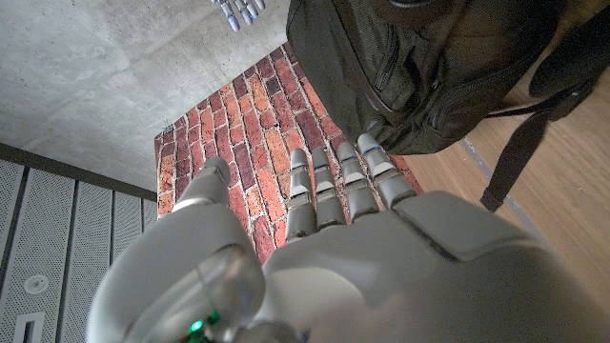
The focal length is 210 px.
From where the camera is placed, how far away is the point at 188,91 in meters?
1.11

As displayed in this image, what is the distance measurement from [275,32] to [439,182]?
0.94m

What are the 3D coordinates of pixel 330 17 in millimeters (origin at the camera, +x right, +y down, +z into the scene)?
(46, -226, 327)

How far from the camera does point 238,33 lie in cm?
96.4

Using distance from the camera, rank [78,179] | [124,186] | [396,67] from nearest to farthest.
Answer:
[396,67], [78,179], [124,186]

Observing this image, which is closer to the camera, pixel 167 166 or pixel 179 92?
pixel 167 166

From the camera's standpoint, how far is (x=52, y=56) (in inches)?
31.71

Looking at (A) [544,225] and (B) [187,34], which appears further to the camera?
(B) [187,34]

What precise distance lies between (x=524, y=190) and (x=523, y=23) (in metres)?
0.23

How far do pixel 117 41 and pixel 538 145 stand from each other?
123.9cm

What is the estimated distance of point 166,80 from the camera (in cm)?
102.2

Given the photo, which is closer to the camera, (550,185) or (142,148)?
(550,185)

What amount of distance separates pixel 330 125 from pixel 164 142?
80.3cm

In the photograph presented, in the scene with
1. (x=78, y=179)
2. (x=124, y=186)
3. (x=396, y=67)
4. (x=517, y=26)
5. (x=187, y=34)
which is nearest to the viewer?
(x=517, y=26)

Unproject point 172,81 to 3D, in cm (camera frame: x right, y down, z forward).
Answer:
(-62.6, -42.9, 103.6)

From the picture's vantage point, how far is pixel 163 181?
880 millimetres

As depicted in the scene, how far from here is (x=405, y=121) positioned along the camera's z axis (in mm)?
279

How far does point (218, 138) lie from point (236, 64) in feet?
1.36

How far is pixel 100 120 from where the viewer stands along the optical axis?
1.07 metres

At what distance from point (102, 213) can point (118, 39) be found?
3.188 feet

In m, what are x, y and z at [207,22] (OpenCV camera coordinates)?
(-0.389, -0.596, 0.889)

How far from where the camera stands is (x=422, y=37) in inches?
7.00

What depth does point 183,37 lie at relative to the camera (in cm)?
90.5
